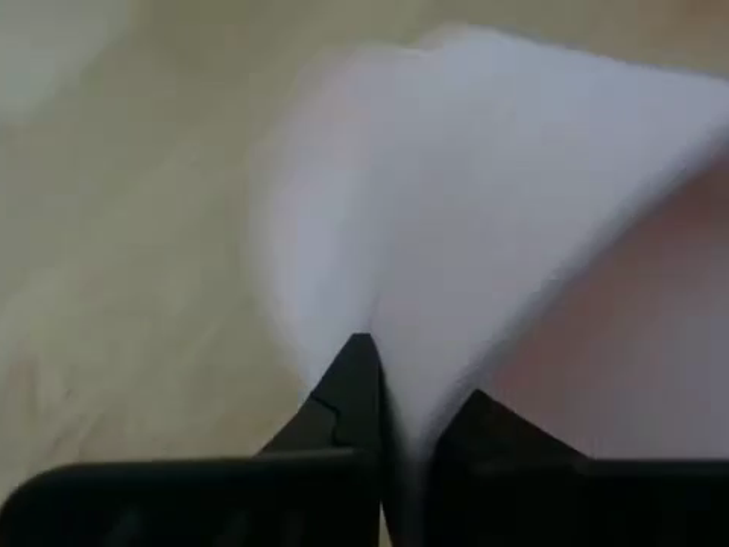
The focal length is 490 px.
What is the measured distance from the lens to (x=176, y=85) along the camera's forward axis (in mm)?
178

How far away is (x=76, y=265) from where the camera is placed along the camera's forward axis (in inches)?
6.68

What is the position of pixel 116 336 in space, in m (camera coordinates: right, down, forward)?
(-0.086, 0.022, 0.167)

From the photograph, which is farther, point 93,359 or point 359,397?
point 93,359

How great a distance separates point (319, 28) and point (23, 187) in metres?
0.12

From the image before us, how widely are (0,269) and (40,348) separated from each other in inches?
1.27

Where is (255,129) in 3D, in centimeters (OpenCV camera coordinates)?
(-3.9, -5.2, 17.6)

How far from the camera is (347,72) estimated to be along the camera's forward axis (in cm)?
17.8

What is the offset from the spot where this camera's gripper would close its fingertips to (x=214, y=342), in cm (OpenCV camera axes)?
(-5.8, 0.4, 5.7)

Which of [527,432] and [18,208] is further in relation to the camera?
[18,208]

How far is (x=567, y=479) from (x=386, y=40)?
0.576 ft

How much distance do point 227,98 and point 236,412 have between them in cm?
11.2

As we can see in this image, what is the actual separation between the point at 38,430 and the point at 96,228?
7.2 cm

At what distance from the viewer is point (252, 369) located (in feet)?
0.55

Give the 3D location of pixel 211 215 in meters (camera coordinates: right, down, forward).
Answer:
(-0.054, -0.021, 0.172)

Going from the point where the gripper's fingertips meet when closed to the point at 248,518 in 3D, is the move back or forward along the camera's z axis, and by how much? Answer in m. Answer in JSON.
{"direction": "back", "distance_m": 0.074}

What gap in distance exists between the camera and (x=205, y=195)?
0.17 m

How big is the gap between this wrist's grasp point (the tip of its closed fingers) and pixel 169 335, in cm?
9.4

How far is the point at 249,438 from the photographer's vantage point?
164 millimetres

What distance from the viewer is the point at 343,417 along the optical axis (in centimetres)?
6.9

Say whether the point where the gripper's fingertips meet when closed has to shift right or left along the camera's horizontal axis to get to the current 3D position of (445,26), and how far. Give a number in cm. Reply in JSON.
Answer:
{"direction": "right", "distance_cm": 2.3}

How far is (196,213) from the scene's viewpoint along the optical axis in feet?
0.56

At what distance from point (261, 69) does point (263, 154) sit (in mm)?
32

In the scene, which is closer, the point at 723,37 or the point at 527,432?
the point at 527,432

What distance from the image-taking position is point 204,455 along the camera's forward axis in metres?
0.16
